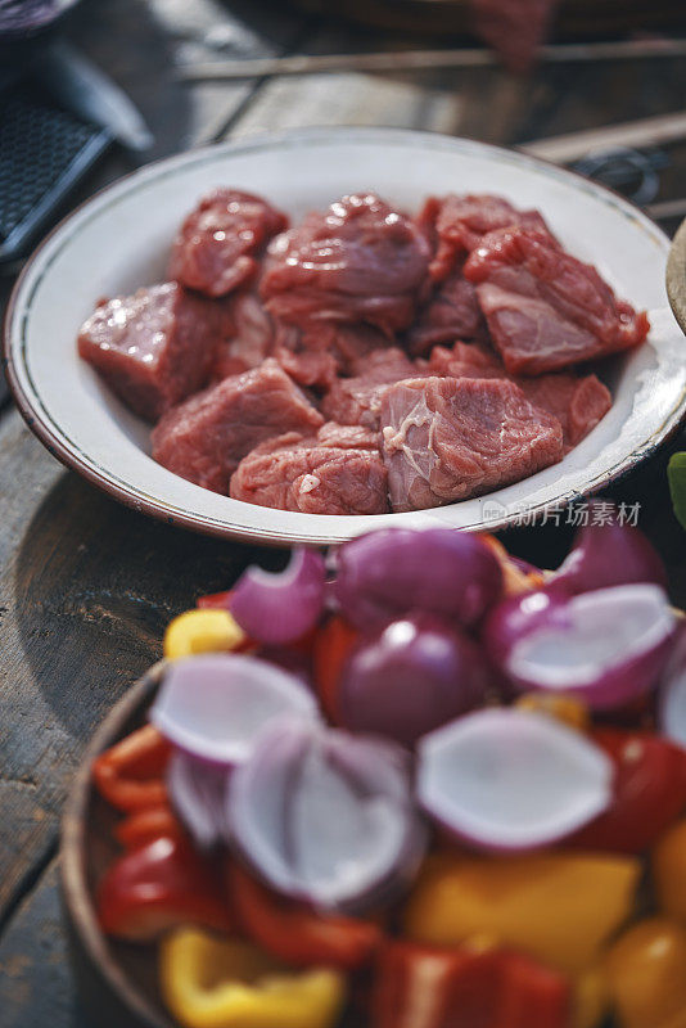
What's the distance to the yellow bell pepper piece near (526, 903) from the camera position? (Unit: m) 0.347 m
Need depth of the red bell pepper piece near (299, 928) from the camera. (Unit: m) 0.349 m
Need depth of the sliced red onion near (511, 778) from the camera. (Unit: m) 0.354 m
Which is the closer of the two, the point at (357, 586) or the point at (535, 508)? the point at (357, 586)
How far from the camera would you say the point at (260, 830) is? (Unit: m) 0.353 m
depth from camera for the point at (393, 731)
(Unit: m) 0.369 m
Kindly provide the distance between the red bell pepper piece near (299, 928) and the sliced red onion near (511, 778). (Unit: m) 0.061 m
